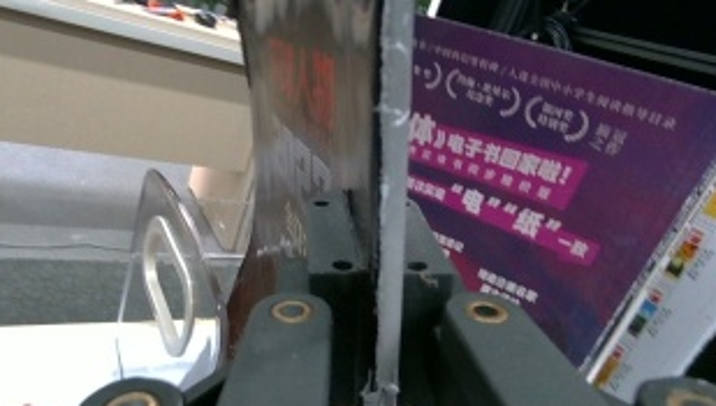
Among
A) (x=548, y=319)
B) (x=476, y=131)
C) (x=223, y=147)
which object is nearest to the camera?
(x=548, y=319)

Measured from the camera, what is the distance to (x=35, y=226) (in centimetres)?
152.4

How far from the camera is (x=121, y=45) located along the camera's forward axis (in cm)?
126.8

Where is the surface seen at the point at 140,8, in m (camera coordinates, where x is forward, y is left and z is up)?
(1.329, 0.603, 0.540)

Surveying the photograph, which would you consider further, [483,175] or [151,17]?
[151,17]

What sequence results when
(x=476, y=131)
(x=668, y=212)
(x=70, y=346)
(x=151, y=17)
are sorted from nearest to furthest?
(x=668, y=212), (x=476, y=131), (x=70, y=346), (x=151, y=17)

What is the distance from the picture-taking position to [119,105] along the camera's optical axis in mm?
1344

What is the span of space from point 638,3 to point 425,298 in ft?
4.679

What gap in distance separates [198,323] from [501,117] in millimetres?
171

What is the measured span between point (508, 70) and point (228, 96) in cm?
136.0

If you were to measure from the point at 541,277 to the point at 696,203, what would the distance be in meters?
0.068

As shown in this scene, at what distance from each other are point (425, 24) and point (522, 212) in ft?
0.355

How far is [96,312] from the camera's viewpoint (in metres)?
1.288

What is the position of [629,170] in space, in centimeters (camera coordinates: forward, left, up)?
(21.6, -11.1, 1.4)

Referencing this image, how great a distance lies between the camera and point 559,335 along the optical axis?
9.08 inches

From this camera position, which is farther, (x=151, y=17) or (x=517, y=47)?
(x=151, y=17)

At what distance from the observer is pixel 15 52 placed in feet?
3.780

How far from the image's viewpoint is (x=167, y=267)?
0.787 feet

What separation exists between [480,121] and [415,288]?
0.194 metres

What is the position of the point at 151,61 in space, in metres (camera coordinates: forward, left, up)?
(1.329, 0.568, 0.390)

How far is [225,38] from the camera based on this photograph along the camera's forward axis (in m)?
1.416

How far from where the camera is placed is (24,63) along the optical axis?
117.6cm

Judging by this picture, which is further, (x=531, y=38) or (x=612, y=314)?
(x=531, y=38)
